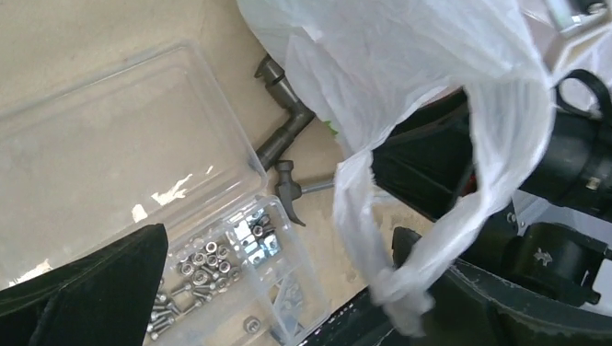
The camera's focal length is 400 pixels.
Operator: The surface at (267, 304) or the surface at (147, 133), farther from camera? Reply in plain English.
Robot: The more distant is the surface at (267, 304).
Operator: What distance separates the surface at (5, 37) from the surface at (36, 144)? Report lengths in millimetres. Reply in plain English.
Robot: They're about 73 millimeters apart.
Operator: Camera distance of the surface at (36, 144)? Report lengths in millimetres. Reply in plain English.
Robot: I'd say 268 millimeters.
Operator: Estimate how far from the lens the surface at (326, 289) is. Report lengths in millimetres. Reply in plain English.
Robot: About 413 millimeters.
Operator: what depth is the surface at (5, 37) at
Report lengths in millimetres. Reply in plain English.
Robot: It's 254 millimeters away.
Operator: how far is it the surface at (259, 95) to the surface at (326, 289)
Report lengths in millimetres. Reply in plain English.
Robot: Roughly 210 millimeters.
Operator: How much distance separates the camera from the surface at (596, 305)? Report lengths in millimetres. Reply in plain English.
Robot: 373 millimeters or so.
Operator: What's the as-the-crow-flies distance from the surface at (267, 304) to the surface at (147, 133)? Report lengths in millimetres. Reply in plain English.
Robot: Somewhere around 188 millimeters.
